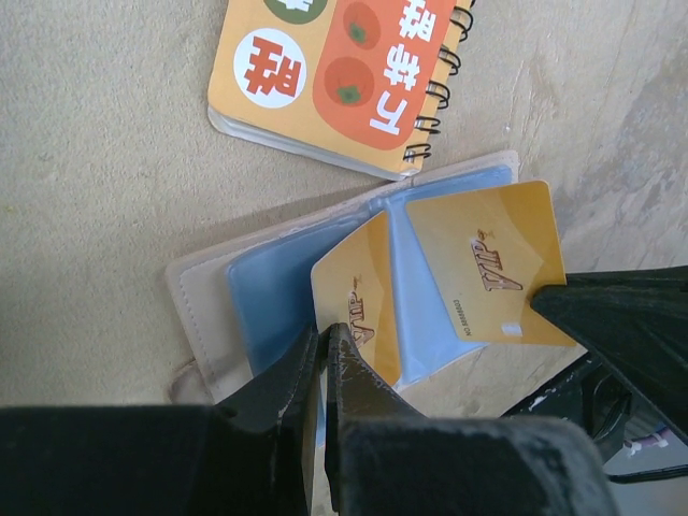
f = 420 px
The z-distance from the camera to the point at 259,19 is five inches.
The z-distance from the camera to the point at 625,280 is six inches.
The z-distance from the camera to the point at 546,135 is eight inches.
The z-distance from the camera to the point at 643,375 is six inches.
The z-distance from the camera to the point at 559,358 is eleven inches.
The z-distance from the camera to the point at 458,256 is seven inches.
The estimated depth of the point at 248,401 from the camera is three inches.
